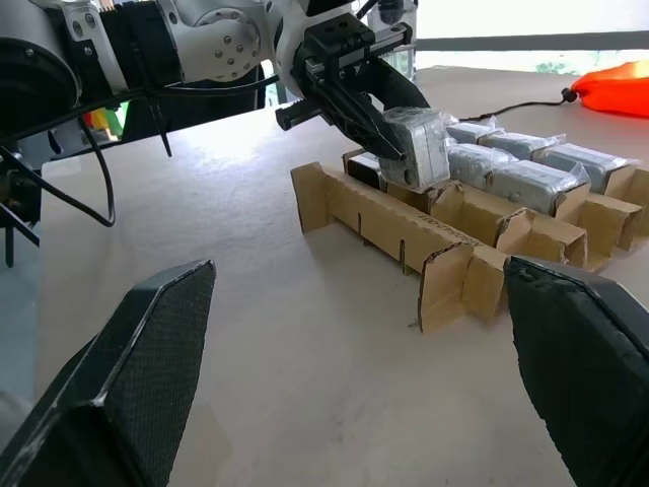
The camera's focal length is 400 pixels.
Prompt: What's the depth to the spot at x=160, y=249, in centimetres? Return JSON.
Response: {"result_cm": 31}

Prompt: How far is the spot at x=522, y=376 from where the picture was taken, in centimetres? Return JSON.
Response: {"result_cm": 9}

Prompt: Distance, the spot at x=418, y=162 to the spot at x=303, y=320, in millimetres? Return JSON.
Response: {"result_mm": 106}

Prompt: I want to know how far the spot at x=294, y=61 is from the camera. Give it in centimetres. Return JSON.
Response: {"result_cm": 26}

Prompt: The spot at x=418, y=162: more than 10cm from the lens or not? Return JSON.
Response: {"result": true}

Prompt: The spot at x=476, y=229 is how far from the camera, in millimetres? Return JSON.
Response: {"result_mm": 240}

